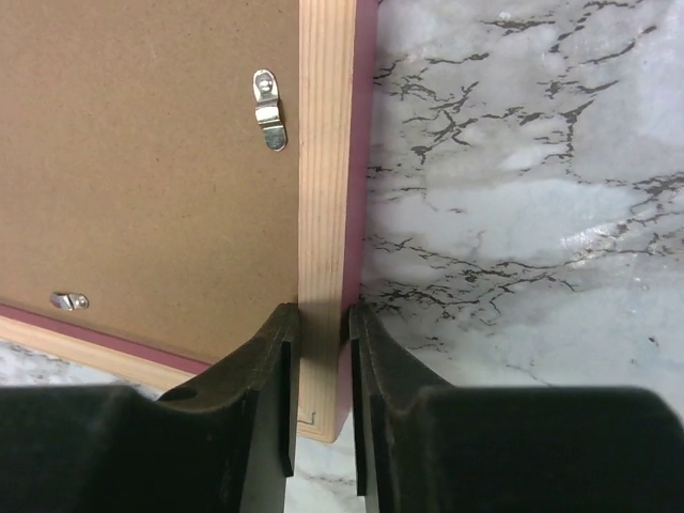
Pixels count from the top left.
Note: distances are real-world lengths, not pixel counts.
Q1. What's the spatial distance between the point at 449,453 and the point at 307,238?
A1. ~4.1 inches

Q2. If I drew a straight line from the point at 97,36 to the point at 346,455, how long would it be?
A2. ~7.5 inches

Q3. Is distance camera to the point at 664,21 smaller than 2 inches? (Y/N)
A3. N

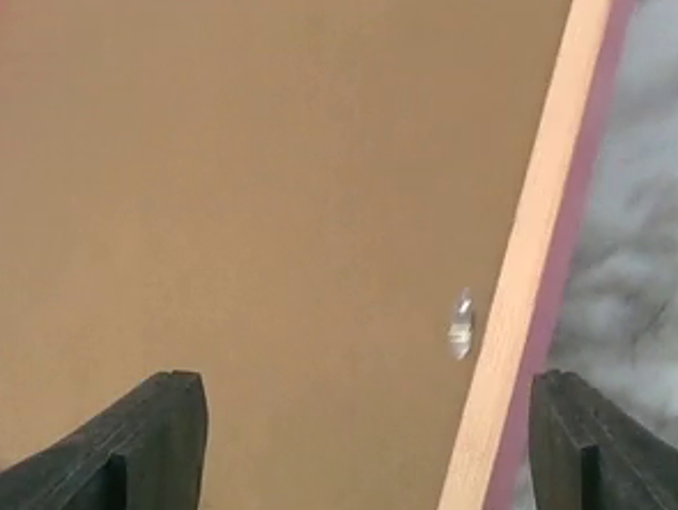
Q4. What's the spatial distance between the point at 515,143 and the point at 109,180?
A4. ~8.8 inches

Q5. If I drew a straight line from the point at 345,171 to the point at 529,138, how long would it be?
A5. ~3.4 inches

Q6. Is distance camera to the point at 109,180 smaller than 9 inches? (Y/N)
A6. N

